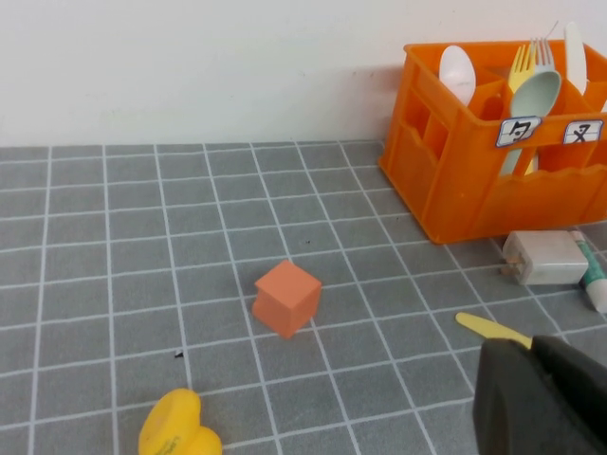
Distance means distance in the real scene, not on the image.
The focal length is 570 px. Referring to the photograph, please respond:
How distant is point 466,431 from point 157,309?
9.75 inches

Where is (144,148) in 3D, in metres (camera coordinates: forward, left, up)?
(0.625, 0.170, 0.095)

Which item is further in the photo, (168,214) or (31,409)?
(168,214)

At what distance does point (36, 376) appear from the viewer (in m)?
0.398

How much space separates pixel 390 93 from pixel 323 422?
403 mm

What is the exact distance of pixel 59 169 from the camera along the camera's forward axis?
0.579 metres

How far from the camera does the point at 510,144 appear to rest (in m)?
0.480

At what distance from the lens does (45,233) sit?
19.94 inches

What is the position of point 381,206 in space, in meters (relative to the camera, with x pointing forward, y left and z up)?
(0.594, -0.084, 0.031)

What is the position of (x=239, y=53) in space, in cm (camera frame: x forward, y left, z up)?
(59.0, 6.3, 18.7)

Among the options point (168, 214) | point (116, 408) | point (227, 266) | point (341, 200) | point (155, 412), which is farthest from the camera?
point (341, 200)

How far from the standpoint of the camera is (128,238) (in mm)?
514

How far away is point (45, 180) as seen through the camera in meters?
0.563

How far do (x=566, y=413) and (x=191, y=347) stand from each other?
0.374 meters

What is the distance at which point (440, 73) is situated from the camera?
518mm

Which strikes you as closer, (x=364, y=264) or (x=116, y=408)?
(x=116, y=408)

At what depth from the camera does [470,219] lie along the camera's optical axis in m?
0.543

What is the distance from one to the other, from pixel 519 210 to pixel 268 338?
0.279m

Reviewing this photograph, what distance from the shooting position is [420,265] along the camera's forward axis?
531mm

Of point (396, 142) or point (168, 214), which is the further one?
point (396, 142)

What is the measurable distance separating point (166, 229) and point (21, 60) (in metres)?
0.216

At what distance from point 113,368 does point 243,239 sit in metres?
0.170

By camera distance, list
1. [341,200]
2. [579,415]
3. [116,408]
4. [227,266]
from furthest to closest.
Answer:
[341,200], [227,266], [116,408], [579,415]
